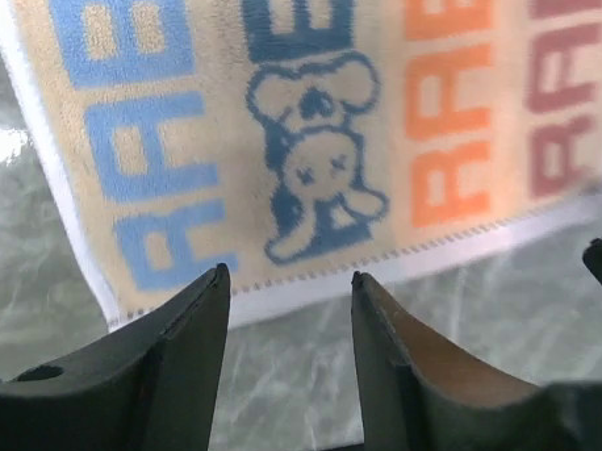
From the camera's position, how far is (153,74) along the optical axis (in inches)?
7.13

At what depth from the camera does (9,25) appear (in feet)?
0.534

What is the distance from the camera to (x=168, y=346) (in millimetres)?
90

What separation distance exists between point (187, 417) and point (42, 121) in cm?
12.4

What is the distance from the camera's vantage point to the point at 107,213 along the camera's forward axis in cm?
19.7

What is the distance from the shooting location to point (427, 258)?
0.256 metres

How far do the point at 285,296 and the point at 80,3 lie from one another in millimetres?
143

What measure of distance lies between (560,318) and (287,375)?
17.7 centimetres

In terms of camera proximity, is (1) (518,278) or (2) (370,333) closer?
(2) (370,333)

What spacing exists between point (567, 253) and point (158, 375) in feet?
0.896

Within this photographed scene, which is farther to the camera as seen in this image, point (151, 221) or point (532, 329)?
point (532, 329)

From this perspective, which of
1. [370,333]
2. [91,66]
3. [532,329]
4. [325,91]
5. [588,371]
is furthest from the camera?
[588,371]

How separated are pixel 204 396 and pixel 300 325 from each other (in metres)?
0.135

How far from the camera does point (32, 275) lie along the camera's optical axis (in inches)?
7.78

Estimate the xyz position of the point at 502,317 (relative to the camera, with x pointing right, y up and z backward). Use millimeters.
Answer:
(117, -53, -295)

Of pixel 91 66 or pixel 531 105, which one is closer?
pixel 91 66

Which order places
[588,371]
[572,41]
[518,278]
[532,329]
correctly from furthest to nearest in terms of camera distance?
[588,371], [532,329], [518,278], [572,41]

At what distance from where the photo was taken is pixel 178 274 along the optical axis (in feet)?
0.711

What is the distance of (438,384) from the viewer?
70 millimetres

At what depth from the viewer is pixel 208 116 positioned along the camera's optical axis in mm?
193

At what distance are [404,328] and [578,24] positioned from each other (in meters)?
0.200

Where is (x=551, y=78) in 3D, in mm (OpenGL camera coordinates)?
(114, 67, -231)

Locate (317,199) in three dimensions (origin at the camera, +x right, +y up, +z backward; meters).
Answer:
(0.007, 0.011, -0.221)
